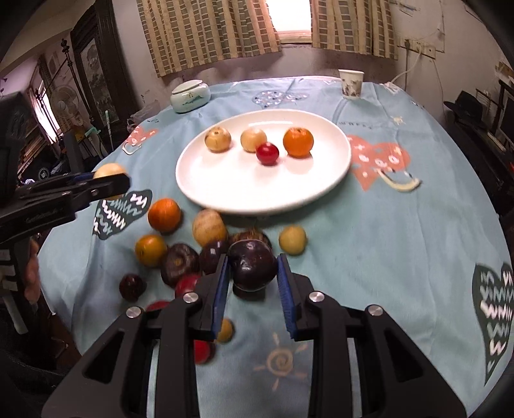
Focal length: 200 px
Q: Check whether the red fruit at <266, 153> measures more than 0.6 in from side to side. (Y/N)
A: Y.
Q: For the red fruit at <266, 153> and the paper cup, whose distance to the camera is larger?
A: The paper cup.
